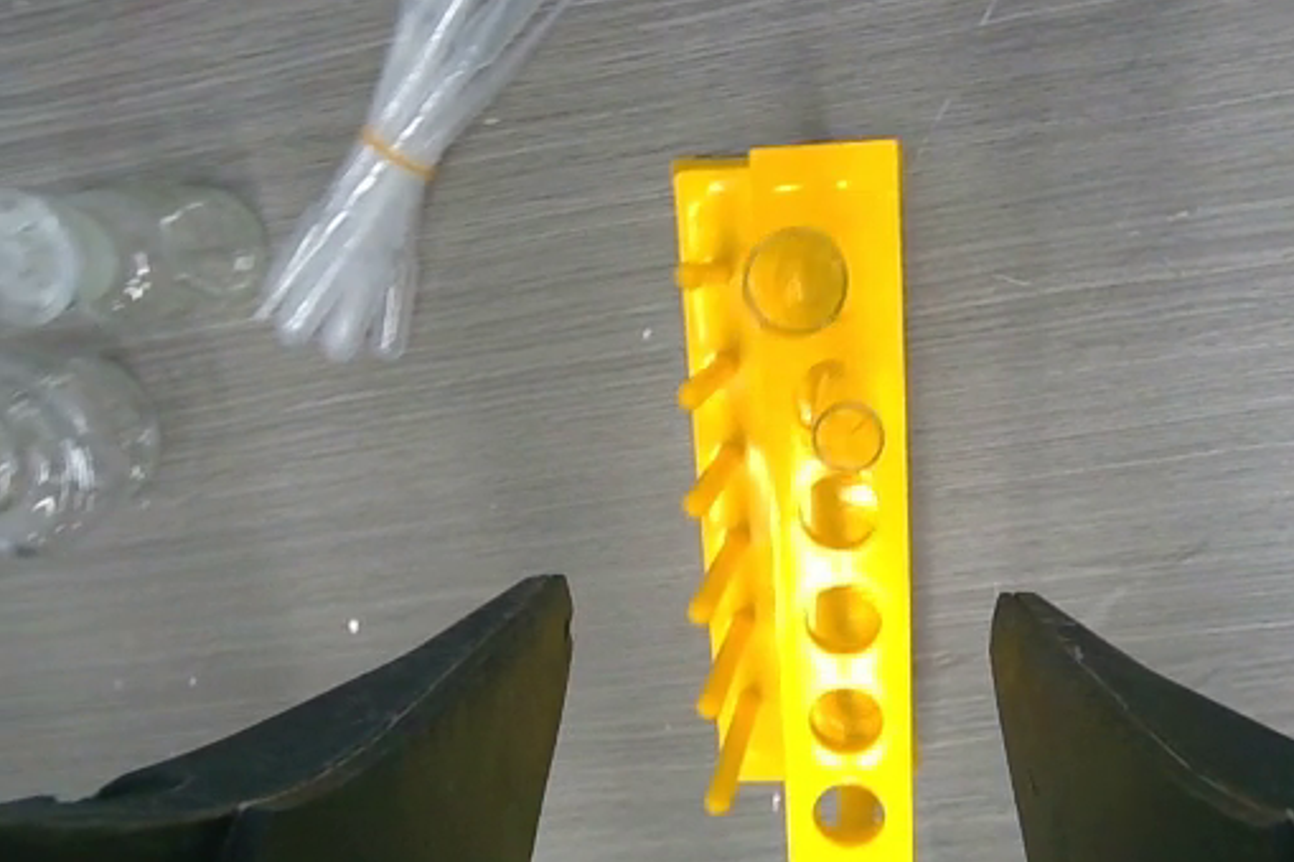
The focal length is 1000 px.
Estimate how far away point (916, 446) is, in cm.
36.4
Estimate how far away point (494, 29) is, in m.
0.320
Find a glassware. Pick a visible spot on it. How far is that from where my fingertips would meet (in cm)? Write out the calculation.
Where the fingertips would meet: at (775, 610), depth ≈ 14.9 cm
Glassware: at (64, 420), depth ≈ 34.2 cm
Ahead = object depth - fingertip depth = 34.2 - 14.9 = 19.3 cm
Right of the fingertips ≈ -25.1 cm
Down from the fingertips ≈ -4.2 cm
Distance = sqrt(ahead^2 + right^2 + down^2) = sqrt(19.3^2 + (-25.1)^2 + (-4.2)^2) = 31.9 cm
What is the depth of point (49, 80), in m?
0.357
